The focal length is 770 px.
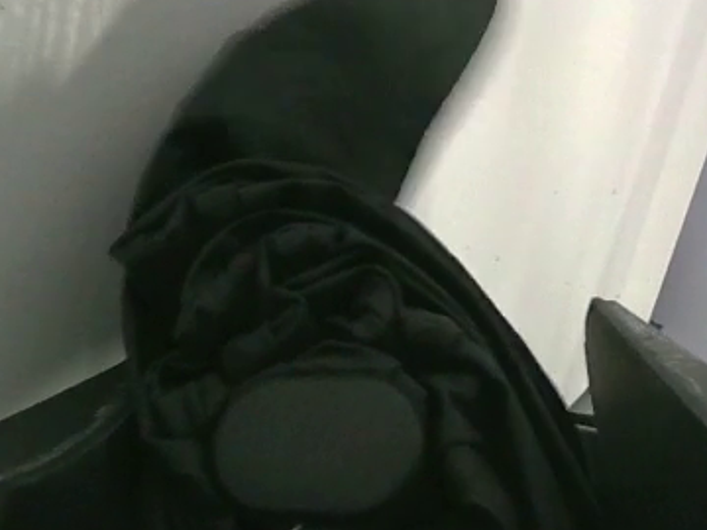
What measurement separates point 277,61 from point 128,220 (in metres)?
0.038

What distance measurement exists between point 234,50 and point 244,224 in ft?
0.107

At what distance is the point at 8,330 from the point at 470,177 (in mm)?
159

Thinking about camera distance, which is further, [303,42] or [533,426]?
[303,42]

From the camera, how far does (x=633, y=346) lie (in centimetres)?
12.1

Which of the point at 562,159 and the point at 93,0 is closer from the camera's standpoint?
the point at 93,0

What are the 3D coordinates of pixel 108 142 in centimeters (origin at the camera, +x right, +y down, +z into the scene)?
(-3.9, -2.0, 12.6)

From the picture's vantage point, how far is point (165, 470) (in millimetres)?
98

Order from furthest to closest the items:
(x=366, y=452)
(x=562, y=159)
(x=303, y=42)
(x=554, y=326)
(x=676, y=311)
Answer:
1. (x=676, y=311)
2. (x=554, y=326)
3. (x=562, y=159)
4. (x=303, y=42)
5. (x=366, y=452)

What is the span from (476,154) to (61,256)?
151 millimetres

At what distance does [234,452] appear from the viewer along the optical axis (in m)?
0.096

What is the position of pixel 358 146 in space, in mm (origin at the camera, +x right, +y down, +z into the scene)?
(1, -20, 132)

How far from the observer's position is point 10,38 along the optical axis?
0.106 m

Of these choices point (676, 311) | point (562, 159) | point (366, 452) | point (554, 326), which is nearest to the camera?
point (366, 452)

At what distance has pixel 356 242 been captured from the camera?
106mm

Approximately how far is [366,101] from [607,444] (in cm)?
7.5

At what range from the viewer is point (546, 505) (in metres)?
0.100

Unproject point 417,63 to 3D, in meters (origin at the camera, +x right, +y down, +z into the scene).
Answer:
(0.012, -0.036, 0.135)

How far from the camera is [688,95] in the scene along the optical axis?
490mm

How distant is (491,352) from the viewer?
106 mm

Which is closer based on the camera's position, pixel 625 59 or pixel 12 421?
pixel 12 421

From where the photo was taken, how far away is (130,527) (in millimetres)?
102

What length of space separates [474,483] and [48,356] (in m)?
0.076
